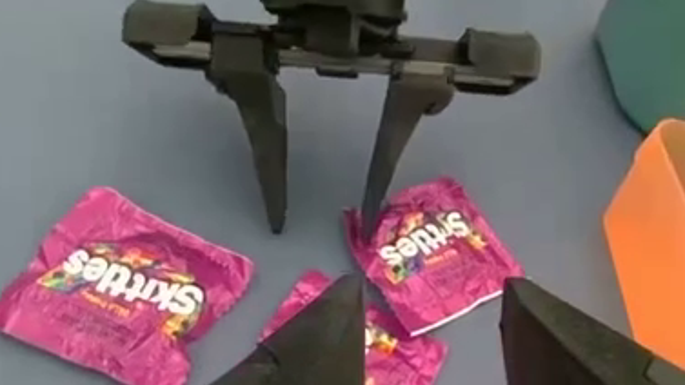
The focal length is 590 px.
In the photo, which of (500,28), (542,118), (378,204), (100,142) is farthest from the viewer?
(500,28)

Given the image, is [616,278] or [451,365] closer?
[451,365]

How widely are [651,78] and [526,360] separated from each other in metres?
0.343

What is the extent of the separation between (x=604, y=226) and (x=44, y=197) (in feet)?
0.940

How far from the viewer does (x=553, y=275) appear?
0.981 ft

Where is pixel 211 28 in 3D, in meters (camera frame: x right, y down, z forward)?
(-0.055, -0.070, 0.257)

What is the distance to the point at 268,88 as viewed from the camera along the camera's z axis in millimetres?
254

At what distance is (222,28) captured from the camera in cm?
25.6

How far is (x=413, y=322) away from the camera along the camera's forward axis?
0.259 m

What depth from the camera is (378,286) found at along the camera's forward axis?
267 mm

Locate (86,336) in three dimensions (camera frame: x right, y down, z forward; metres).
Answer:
(-0.095, 0.054, 0.227)

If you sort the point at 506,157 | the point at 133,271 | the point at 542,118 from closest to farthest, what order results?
the point at 133,271, the point at 506,157, the point at 542,118

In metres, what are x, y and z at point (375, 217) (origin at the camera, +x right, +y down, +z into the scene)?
(0.016, 0.011, 0.275)

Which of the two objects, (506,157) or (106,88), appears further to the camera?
(506,157)

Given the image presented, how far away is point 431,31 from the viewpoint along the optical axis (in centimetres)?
41.0

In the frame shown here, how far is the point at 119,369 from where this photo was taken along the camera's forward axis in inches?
8.75

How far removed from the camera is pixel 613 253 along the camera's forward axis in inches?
12.36

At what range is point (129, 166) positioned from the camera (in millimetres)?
288

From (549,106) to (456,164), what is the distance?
0.330 ft

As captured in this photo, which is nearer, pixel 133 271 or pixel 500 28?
pixel 133 271

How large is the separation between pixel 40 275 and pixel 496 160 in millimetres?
240

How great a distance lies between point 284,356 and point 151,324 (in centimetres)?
17.7

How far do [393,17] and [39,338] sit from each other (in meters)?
0.182
